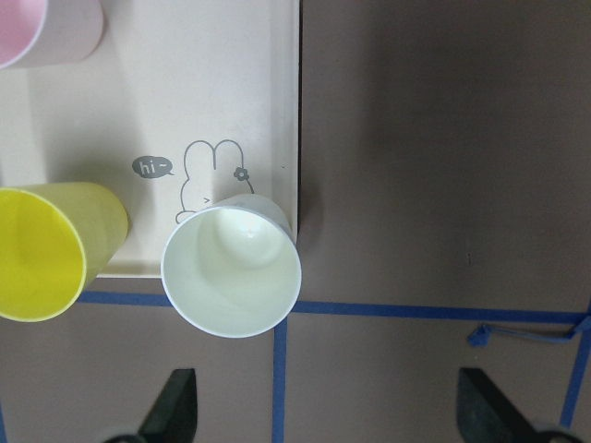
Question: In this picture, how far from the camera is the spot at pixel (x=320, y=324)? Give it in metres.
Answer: About 0.334 metres from the camera.

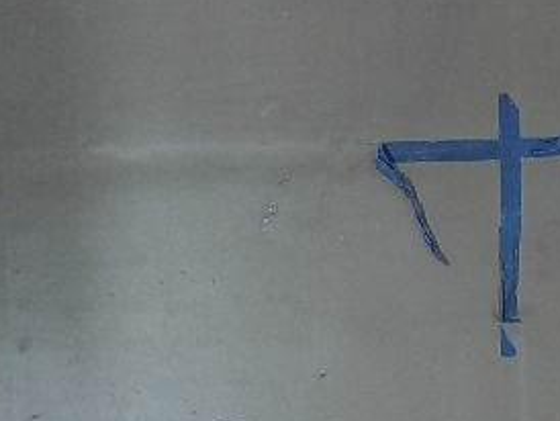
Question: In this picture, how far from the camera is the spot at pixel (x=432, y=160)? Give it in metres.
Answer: About 0.457 metres from the camera.

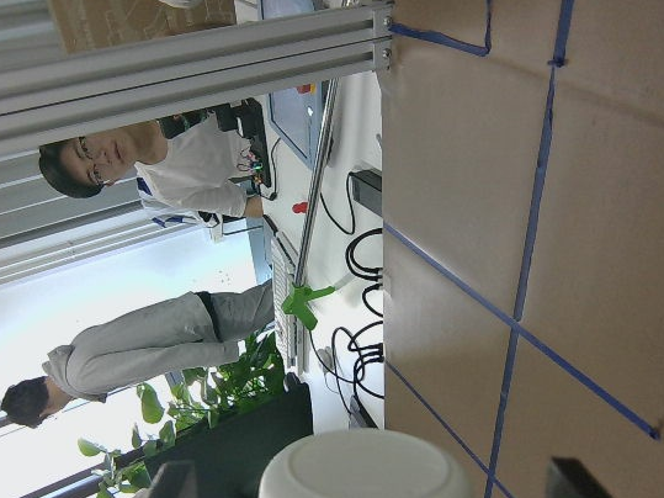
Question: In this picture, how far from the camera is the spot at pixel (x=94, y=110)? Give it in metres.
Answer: About 0.477 metres from the camera.

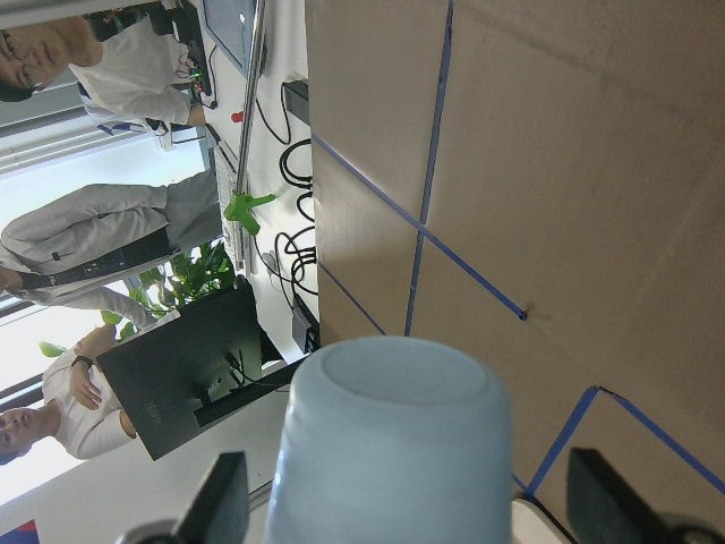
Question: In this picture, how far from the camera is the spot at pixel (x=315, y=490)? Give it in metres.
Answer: About 0.127 metres from the camera.

